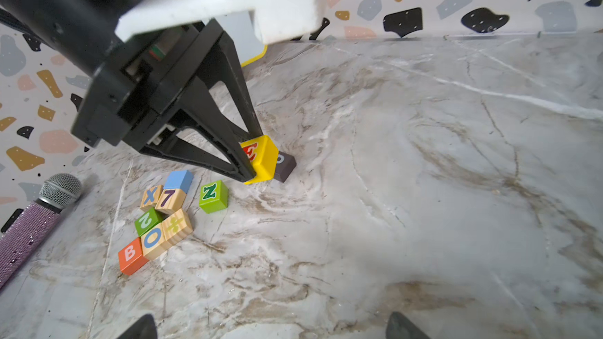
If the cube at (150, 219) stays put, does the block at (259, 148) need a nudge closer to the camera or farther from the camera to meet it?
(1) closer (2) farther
(2)
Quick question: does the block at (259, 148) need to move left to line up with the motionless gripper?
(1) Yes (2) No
(2)
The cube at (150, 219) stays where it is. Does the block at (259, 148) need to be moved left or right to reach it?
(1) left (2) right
(1)
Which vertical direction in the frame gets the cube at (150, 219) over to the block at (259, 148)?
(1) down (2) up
(2)
